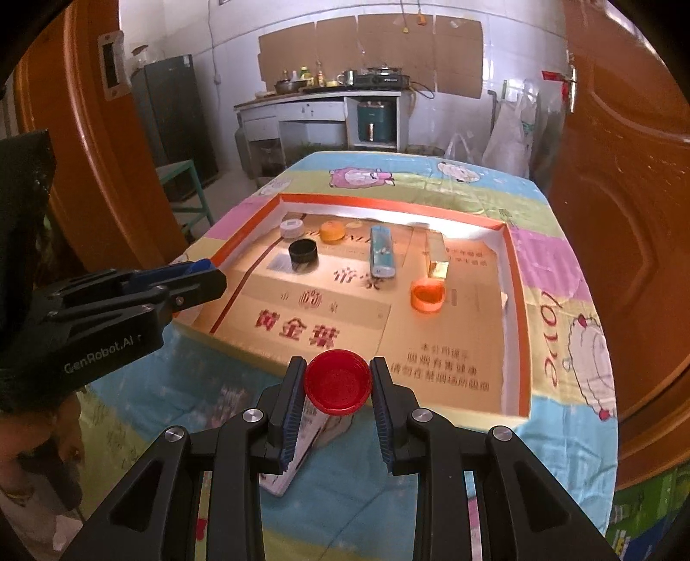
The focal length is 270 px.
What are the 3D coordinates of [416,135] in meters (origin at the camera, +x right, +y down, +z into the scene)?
(0.559, -1.170, 1.645)

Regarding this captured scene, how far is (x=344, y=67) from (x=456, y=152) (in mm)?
1254

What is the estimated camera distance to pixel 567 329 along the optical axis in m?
0.19

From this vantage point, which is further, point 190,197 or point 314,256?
point 190,197

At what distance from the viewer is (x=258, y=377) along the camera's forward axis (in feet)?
0.64

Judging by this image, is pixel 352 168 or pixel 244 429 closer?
pixel 244 429

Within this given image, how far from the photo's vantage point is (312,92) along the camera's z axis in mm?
1305

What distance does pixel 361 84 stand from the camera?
1173mm

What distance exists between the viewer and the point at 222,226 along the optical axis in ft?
1.18

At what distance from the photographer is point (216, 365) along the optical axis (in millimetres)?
205

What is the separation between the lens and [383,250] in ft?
0.85

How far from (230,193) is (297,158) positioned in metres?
0.71

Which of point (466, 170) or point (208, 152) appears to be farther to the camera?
point (208, 152)

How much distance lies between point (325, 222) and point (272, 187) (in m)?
0.18

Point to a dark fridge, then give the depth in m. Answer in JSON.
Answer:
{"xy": [173, 117], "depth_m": 1.683}

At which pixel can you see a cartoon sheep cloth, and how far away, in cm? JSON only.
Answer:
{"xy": [561, 311], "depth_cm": 20.7}

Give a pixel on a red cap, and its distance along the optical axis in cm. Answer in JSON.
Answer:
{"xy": [337, 382], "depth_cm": 11.4}

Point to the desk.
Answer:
[561,436]

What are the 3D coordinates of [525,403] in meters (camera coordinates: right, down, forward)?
(0.118, 0.069, 0.129)

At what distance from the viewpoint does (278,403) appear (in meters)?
0.08

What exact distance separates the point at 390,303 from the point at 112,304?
202 millimetres
